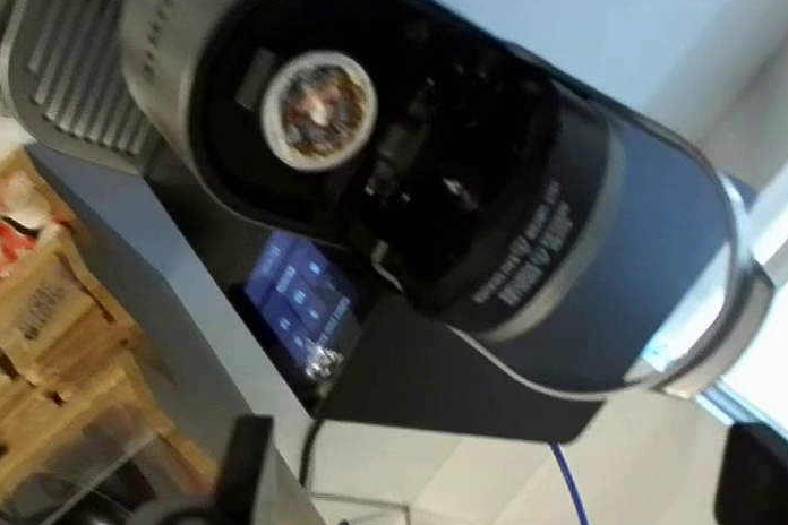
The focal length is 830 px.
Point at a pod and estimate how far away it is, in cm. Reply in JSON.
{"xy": [318, 110], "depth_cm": 34.6}
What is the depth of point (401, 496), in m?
1.027
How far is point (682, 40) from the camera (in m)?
0.851
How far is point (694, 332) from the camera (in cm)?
33.7
